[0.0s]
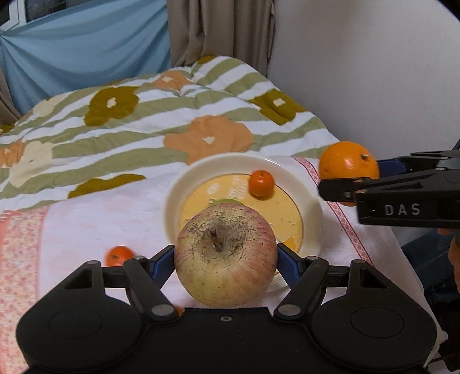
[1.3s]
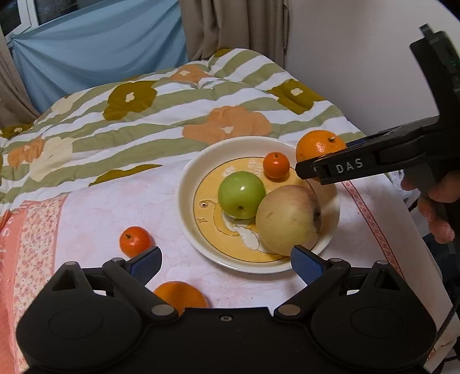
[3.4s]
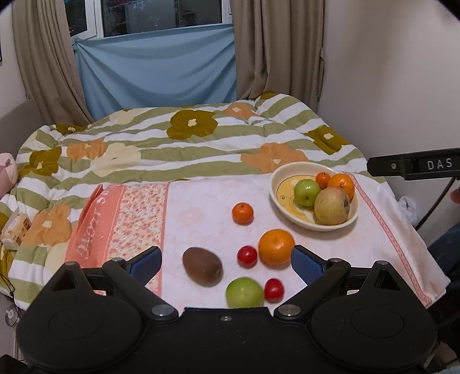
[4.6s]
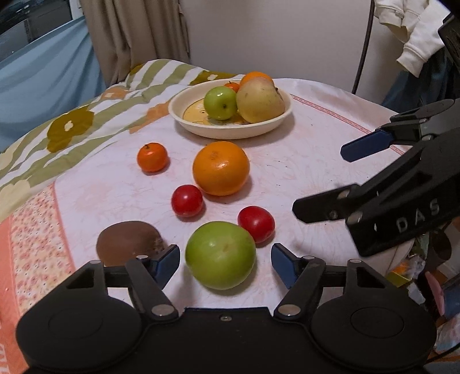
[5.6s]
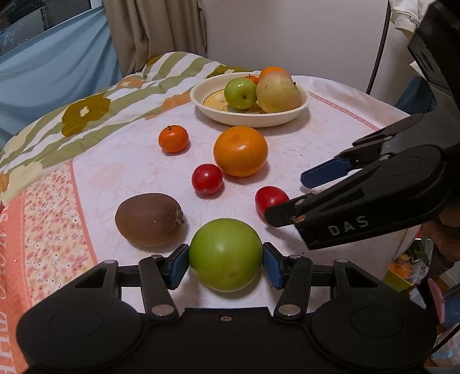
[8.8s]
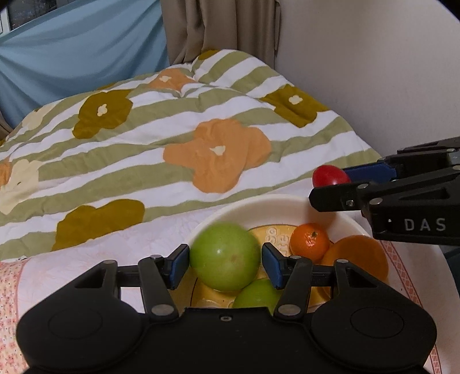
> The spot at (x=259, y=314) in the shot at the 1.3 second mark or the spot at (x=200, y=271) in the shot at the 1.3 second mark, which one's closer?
The spot at (x=259, y=314) in the shot at the 1.3 second mark, it seems.
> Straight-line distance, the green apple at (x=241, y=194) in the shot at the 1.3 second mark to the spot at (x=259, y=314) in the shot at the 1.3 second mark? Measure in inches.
Estimated: 6.7in.
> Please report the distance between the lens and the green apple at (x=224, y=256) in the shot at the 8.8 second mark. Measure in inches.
5.1in from the camera.
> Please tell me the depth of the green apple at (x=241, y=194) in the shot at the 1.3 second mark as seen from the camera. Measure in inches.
Its depth is about 8.9in.
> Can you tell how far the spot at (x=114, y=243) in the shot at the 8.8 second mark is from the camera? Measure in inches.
About 8.4in from the camera.
